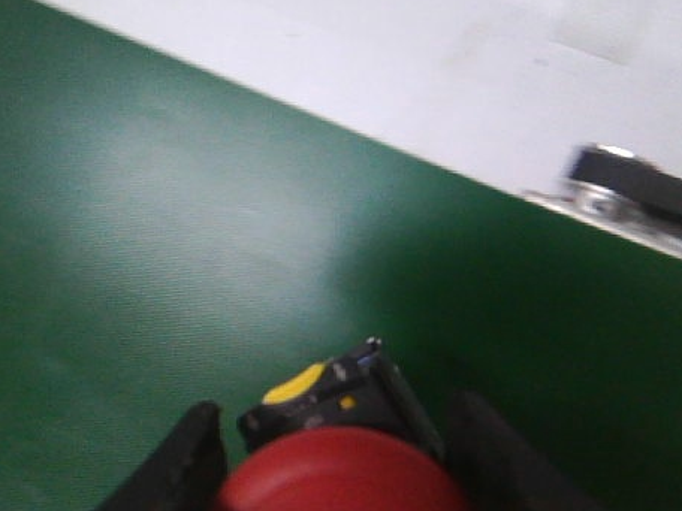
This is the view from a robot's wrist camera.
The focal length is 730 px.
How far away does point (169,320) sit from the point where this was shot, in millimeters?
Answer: 205 millimeters
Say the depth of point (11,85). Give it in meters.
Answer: 0.210 meters
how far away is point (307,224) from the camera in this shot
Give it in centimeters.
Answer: 20.2 centimeters
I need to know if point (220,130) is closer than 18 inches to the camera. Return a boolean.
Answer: True
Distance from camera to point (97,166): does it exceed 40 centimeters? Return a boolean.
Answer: False
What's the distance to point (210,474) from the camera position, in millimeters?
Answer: 97 millimeters
